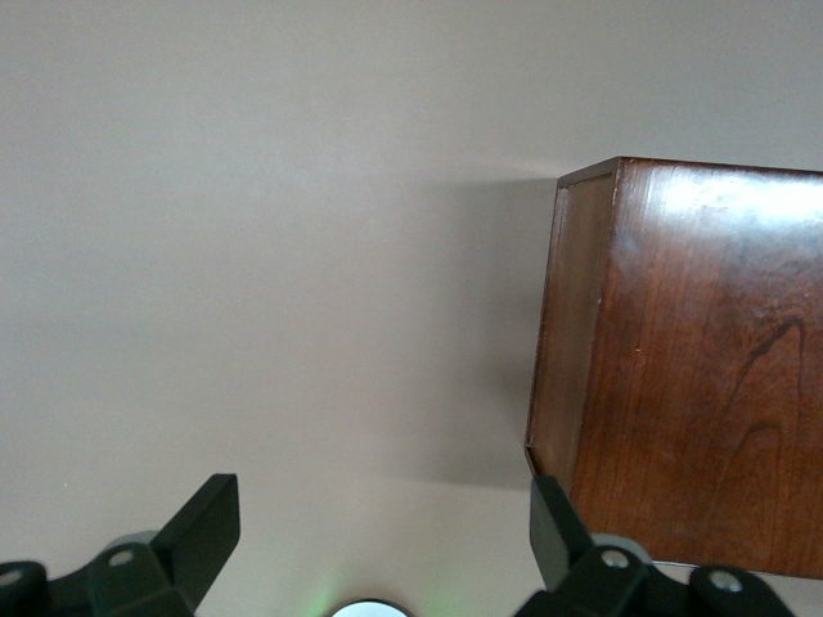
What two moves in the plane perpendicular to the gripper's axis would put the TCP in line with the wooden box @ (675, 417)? 0.228 m to the right, then 0.046 m down
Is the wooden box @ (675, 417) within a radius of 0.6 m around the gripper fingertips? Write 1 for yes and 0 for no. 1
